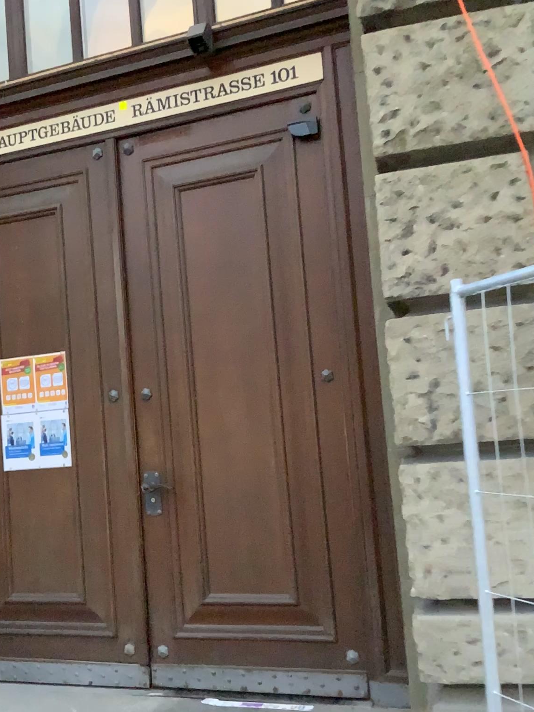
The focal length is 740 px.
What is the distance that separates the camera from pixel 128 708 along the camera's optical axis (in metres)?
3.32

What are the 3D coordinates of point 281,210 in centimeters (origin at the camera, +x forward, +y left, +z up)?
(353, -7, 69)

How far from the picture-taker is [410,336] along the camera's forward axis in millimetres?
2535

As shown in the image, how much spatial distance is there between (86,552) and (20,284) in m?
1.47

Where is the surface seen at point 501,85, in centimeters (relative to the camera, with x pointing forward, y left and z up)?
(253, -79, 91)

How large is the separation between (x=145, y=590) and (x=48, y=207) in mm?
2070

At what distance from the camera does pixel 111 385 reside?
3767 millimetres

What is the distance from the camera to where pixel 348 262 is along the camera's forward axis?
341 centimetres

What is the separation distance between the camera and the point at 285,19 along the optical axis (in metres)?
3.49

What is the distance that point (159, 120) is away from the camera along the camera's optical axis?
3768 millimetres

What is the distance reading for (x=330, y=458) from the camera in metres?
3.39

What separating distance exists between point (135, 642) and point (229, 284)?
1842mm

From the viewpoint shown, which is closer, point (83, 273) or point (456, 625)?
point (456, 625)

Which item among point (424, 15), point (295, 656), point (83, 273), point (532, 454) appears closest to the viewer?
point (532, 454)

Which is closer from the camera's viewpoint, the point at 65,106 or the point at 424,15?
the point at 424,15

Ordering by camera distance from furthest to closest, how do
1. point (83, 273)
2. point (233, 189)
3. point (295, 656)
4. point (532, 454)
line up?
point (83, 273), point (233, 189), point (295, 656), point (532, 454)

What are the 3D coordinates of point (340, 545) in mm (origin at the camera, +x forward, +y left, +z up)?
(3343, -335, -856)

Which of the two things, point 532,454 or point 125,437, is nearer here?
point 532,454

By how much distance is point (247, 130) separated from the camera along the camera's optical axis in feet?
11.9

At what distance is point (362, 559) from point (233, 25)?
2.57 m

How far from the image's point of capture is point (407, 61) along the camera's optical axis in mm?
2613

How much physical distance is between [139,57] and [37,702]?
320 centimetres

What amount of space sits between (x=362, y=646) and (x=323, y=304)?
1.55 metres
